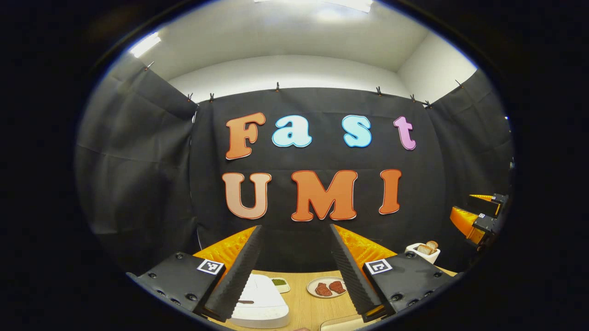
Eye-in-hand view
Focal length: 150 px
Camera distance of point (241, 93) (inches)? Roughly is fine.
~41 inches.

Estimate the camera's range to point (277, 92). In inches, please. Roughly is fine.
~38 inches.

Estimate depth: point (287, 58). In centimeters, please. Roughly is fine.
~123 centimeters.

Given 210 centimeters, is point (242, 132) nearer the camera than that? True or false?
True.

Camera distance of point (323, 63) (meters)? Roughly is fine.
~1.25 meters.

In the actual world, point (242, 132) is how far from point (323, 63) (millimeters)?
~1317 millimeters.

